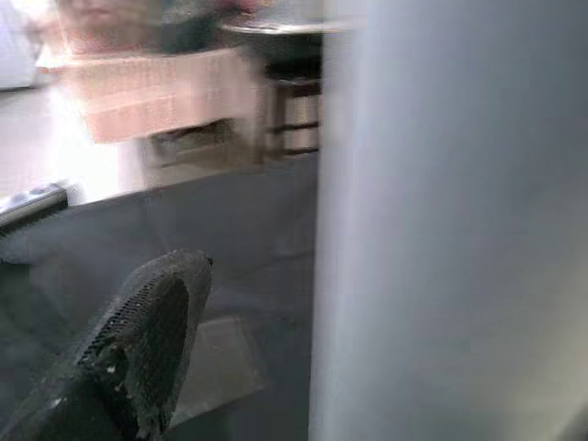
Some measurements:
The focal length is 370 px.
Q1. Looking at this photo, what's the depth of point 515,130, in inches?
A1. roughly 3in

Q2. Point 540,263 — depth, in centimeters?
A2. roughly 7cm

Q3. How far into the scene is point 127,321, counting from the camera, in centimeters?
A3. roughly 7cm

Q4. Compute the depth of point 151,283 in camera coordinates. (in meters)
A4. roughly 0.08m

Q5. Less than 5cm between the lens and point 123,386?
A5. no

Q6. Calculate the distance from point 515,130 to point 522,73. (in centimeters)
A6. roughly 1cm

